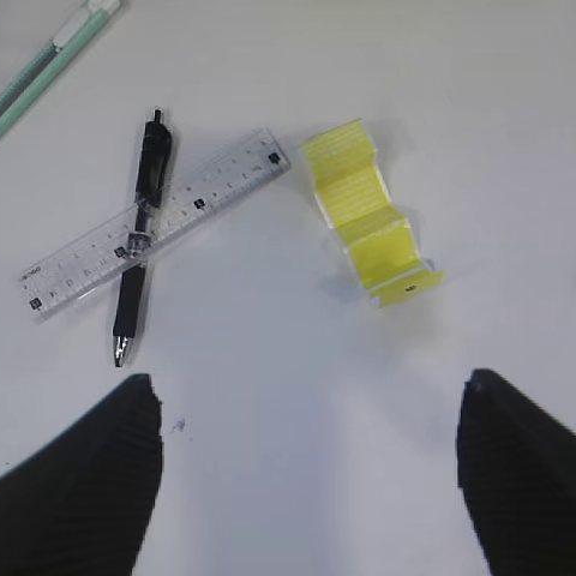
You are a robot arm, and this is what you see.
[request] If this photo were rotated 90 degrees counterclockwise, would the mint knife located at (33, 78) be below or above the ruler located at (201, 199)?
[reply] below
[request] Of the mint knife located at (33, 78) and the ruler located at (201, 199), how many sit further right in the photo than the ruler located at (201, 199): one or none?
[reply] none
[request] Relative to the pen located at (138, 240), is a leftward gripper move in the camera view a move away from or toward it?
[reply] toward
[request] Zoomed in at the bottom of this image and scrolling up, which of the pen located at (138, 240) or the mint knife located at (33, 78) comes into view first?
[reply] the pen
